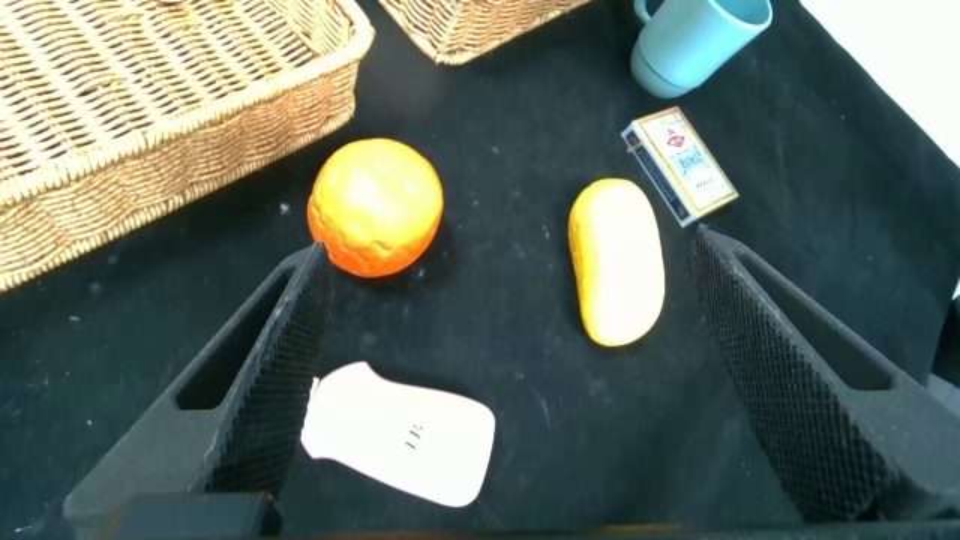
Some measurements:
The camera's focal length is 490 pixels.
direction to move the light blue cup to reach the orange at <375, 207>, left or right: left
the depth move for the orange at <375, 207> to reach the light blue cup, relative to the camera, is farther
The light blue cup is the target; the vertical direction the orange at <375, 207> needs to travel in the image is up.
